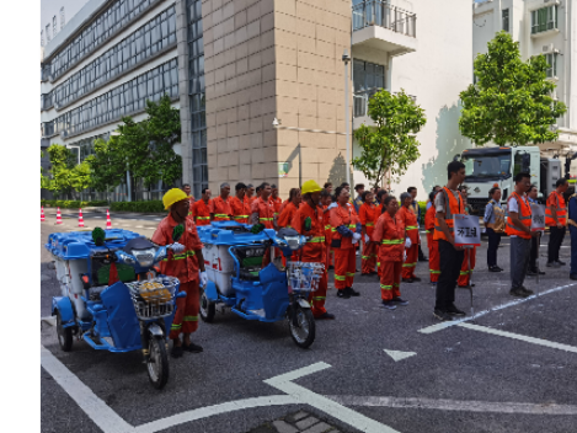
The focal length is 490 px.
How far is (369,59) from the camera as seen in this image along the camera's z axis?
23.1 metres

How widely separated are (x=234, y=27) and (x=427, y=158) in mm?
11384

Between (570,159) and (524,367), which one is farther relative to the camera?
(570,159)

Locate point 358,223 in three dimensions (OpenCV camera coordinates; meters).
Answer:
(1.39, 0.13, 9.61)

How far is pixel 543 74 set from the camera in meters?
22.5

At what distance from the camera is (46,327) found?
674 centimetres

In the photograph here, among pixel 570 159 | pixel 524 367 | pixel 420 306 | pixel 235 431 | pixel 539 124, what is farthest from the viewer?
pixel 539 124

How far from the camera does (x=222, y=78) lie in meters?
24.9

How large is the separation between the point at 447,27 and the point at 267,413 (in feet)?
85.0

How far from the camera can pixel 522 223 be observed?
698 centimetres

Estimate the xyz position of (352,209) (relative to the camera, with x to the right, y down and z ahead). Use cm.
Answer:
(122, -13, 925)

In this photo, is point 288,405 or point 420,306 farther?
point 420,306

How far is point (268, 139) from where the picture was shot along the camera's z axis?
71.3 feet

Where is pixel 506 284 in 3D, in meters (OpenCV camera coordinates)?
(3.77, 1.19, 8.11)

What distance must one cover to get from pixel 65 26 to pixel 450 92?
42609 mm

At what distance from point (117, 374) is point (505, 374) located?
362 cm

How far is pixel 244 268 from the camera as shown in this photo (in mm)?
6288

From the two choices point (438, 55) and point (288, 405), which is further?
point (438, 55)

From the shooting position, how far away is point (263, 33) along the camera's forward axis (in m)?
21.4

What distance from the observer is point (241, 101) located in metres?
23.4

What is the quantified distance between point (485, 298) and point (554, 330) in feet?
5.72

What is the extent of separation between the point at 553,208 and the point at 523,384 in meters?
6.56

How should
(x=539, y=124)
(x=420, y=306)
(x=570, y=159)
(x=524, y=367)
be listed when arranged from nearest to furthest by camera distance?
1. (x=524, y=367)
2. (x=420, y=306)
3. (x=570, y=159)
4. (x=539, y=124)
